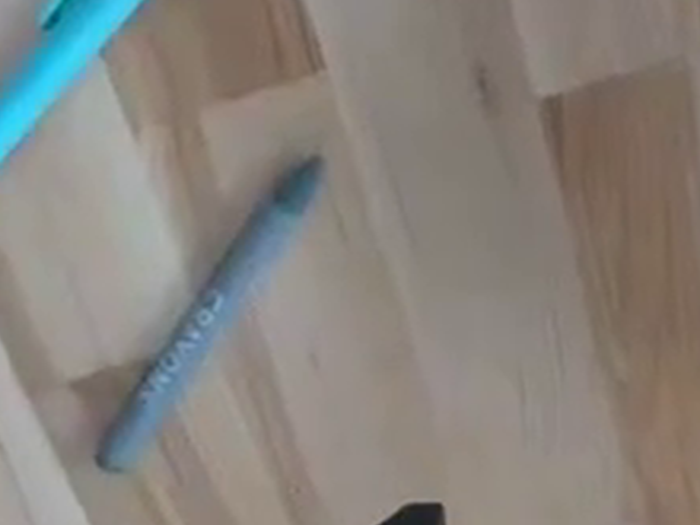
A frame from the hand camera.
Q: Estimate the distance from the camera to the point at <650, 58>. I need it in inches. Just the number.
A: 9.5
Q: Estimate the distance from the camera to the point at <195, 348>. I need it in inches. Just the number.
A: 9.8
Q: Estimate the distance from the camera to the point at <615, 462>. I need it in inches. Just the number.
A: 10.6
